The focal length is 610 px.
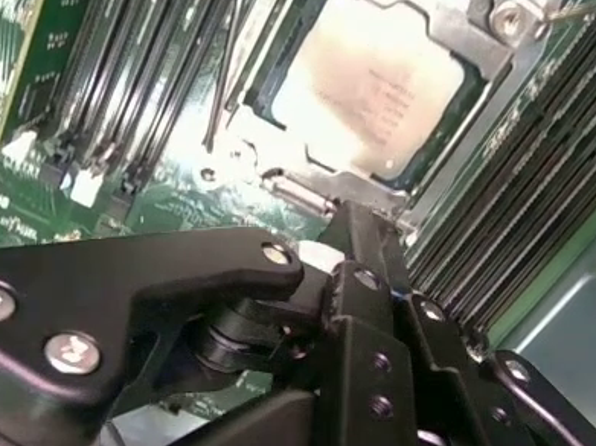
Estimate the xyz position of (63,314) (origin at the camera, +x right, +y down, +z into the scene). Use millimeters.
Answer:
(-28, 11, 73)

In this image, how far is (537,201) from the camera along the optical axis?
0.19 meters

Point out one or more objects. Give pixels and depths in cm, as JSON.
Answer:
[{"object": "socket", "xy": [503, 14], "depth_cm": 16.2}]

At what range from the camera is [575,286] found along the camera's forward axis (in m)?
0.20

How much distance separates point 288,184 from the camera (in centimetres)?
18.7

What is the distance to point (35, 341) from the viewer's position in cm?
6.7

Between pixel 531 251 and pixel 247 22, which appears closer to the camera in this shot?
pixel 247 22

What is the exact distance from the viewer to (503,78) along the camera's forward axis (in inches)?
6.85

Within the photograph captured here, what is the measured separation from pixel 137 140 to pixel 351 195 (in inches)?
2.63

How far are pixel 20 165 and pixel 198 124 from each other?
0.197 feet

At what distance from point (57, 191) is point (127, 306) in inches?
5.20

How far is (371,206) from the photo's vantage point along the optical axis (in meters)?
0.19

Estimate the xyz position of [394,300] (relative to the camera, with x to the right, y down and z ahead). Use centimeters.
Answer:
(2.1, 1.7, 13.1)

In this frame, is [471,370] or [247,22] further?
[247,22]

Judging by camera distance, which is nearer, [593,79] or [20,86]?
[20,86]

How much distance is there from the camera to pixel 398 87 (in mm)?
170

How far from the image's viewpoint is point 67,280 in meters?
0.08

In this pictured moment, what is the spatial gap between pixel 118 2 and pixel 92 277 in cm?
11.2
